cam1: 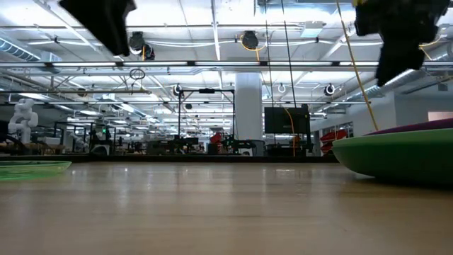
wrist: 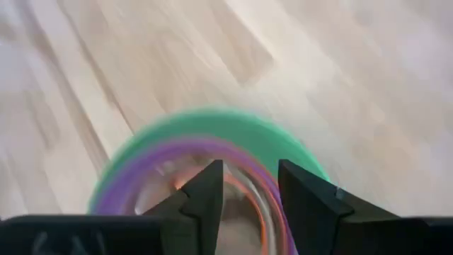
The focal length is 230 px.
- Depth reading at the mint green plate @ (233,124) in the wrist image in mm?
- 221 mm
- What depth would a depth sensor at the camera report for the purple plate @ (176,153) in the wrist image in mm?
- 233 mm
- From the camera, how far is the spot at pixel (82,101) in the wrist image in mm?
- 309 mm
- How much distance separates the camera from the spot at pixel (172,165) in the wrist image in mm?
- 237 mm
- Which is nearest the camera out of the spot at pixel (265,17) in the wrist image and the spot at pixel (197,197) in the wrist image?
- the spot at pixel (197,197) in the wrist image
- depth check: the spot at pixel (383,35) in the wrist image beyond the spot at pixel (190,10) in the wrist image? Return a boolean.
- false
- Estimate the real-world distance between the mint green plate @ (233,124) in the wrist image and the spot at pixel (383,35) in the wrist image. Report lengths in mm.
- 184 mm
